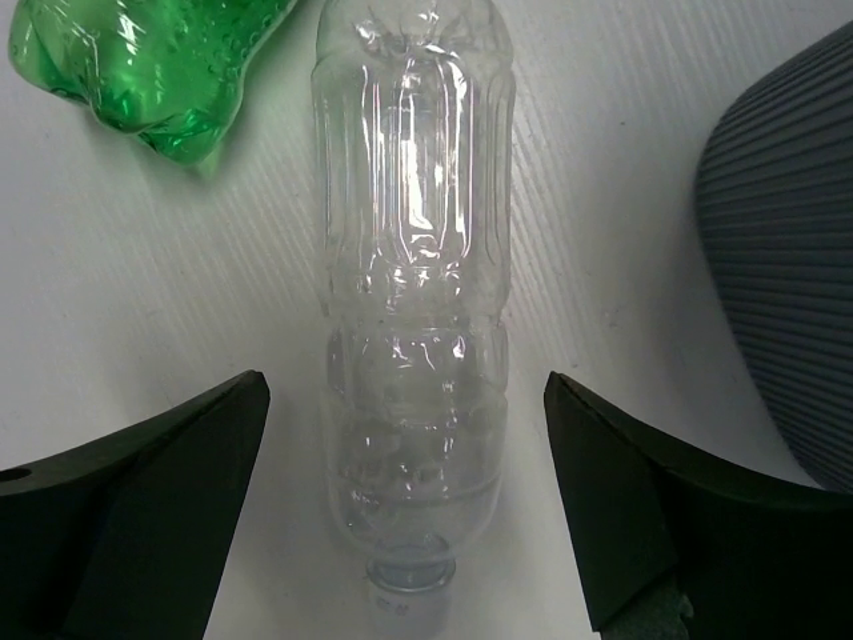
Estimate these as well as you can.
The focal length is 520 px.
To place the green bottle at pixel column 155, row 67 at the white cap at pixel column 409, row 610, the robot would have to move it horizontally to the right in the image.
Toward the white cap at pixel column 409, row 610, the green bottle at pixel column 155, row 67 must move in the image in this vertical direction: down.
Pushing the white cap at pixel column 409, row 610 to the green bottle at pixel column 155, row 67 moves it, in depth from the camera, closer
